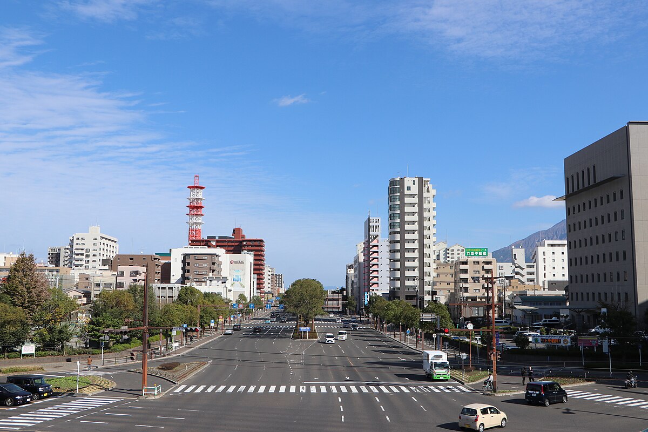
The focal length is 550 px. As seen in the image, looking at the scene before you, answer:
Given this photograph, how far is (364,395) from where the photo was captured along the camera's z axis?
45812 millimetres

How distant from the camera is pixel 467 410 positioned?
107 ft

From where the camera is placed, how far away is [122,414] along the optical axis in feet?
123

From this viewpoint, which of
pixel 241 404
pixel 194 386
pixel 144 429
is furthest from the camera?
pixel 194 386

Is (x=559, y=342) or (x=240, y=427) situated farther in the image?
(x=559, y=342)

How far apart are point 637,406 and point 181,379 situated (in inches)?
1557

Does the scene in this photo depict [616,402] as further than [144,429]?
Yes

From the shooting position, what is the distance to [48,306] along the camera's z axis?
76312mm

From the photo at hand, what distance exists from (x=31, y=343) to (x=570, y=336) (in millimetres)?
72727

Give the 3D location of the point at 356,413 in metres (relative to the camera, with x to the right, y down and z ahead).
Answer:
(2.17, 13.34, 37.34)

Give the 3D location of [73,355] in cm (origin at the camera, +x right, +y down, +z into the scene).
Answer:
(-3218, 1795, 7125)

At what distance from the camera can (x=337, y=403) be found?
4169 cm

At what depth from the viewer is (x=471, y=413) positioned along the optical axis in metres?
32.3

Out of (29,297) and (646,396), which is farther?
(29,297)

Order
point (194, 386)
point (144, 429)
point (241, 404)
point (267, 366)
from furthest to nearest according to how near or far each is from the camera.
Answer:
1. point (267, 366)
2. point (194, 386)
3. point (241, 404)
4. point (144, 429)

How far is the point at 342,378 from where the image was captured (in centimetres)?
5581

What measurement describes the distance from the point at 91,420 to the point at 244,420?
32.4 ft

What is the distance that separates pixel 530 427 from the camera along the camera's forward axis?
3356 cm

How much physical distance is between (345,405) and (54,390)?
25689 mm

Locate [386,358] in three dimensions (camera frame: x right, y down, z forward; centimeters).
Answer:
(859, 1967, 7631)

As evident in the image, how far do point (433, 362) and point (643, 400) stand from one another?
18.5 m

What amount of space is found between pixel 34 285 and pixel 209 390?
40277mm

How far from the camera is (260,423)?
112ft
